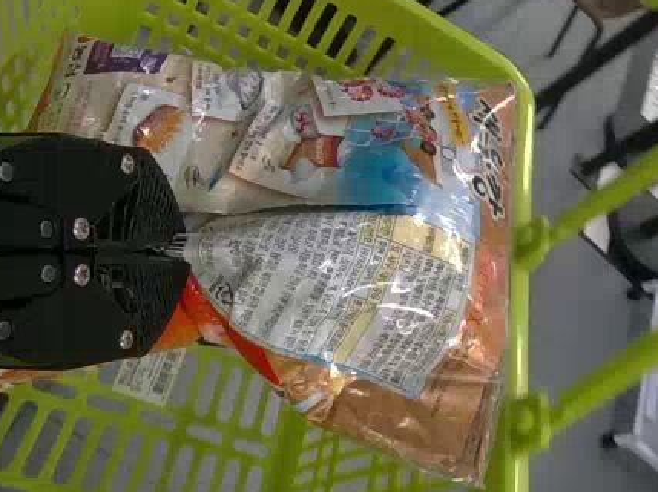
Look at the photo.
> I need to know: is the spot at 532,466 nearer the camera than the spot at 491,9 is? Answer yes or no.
Yes
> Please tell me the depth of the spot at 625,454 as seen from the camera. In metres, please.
1.55 m
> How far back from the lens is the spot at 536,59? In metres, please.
2.01 m
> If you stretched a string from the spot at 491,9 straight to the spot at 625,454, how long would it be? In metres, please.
1.45 m
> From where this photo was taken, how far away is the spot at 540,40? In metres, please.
2.05 m
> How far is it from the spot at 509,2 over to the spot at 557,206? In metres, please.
0.78 m
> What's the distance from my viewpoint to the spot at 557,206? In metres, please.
1.79 m
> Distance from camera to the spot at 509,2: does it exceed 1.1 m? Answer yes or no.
Yes
